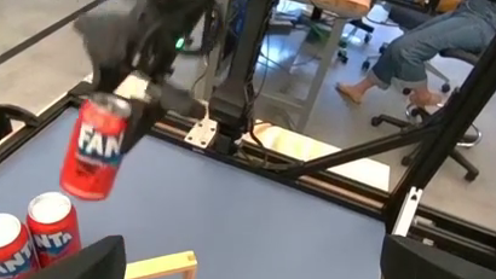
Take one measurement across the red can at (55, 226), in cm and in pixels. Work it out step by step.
Actual span ≈ 6.0 cm
Endpoints: (31, 234), (76, 220)
Span in the image = √((76 − 31)² + (234 − 220)²) = 47 px
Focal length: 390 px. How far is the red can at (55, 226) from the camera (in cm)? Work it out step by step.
Depth = focal length × actual span ÷ span in the image = 390 × 6.0 ÷ 47 = 49.8 cm
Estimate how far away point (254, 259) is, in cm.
67.7
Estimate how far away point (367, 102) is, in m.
2.990
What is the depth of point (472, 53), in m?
2.010
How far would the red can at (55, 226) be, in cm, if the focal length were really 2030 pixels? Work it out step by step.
Depth = focal length × actual span ÷ span in the image = 2030 × 6.0 ÷ 47 = 259.1 cm
